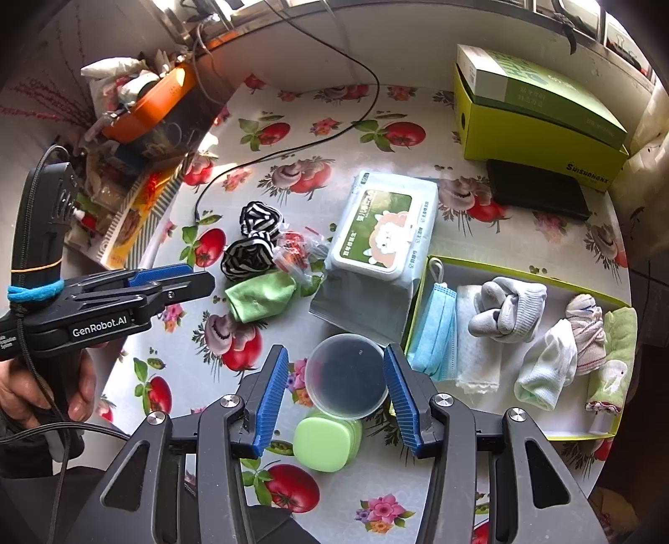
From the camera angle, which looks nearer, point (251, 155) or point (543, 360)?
point (543, 360)

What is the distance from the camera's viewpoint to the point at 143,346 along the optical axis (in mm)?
347

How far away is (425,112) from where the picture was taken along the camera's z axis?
1.162ft

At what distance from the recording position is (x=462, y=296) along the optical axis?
0.742ft

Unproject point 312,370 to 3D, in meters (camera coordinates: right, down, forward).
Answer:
(-0.018, 0.072, 0.204)

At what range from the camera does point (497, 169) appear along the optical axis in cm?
27.3

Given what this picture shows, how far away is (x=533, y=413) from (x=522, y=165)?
319 mm

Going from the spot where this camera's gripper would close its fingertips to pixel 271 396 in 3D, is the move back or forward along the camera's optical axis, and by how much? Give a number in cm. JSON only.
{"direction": "back", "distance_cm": 4.1}

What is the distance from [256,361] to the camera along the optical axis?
283 mm

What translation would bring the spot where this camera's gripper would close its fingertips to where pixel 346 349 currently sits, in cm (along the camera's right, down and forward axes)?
(0.9, 1.6, 7.4)

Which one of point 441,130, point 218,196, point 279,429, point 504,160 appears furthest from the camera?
point 218,196

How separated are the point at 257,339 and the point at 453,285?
0.227 metres

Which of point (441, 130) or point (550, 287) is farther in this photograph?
point (441, 130)

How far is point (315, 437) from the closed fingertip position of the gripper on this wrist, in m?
0.104

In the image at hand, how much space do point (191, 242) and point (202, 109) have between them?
42.1 centimetres

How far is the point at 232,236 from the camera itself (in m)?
0.360

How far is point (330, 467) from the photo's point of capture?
0.170m

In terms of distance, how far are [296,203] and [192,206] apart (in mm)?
225

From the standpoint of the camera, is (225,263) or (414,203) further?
(225,263)

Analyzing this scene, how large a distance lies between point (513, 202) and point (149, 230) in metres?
0.644

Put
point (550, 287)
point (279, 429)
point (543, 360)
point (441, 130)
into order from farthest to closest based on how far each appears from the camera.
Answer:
point (441, 130) → point (279, 429) → point (550, 287) → point (543, 360)

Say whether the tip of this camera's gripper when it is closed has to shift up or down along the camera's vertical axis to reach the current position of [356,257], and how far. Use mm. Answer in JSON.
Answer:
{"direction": "up", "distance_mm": 59}

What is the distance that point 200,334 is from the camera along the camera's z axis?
0.319m

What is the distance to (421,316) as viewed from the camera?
0.222 m

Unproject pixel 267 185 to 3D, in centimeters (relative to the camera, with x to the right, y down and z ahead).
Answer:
(-10.5, -15.6, 37.6)

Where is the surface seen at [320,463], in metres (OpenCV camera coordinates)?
(-0.011, 0.147, 0.173)

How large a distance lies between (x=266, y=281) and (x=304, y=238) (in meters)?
0.068
